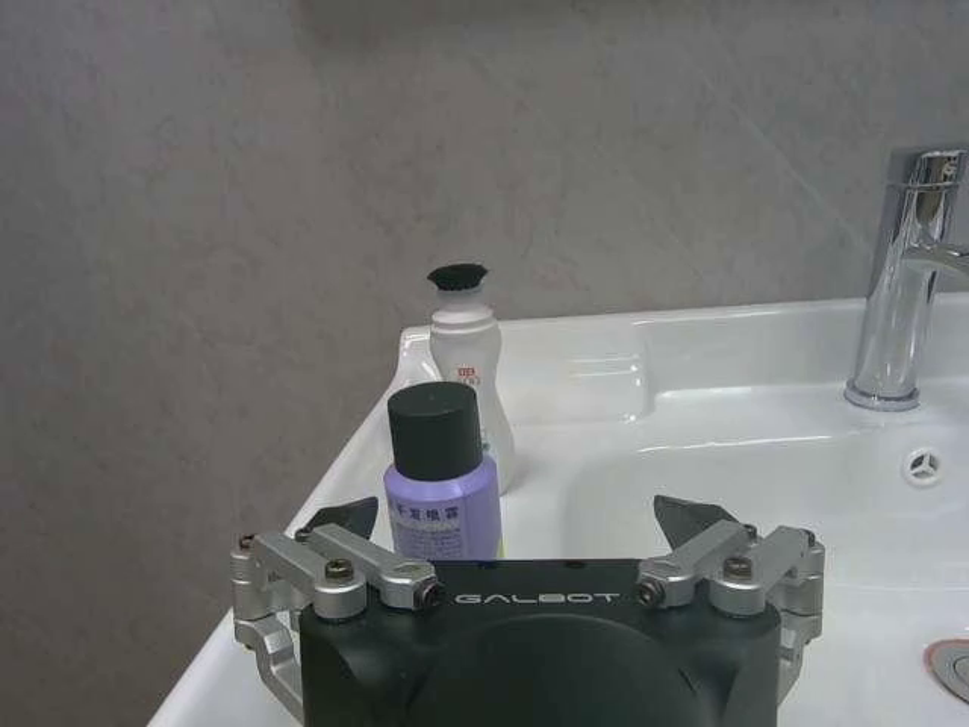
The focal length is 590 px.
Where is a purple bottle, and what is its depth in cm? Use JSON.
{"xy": [439, 480], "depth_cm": 21.1}
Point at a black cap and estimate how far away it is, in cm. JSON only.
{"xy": [435, 430], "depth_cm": 20.8}
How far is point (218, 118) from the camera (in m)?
0.510
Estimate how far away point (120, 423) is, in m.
0.619
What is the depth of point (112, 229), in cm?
55.1
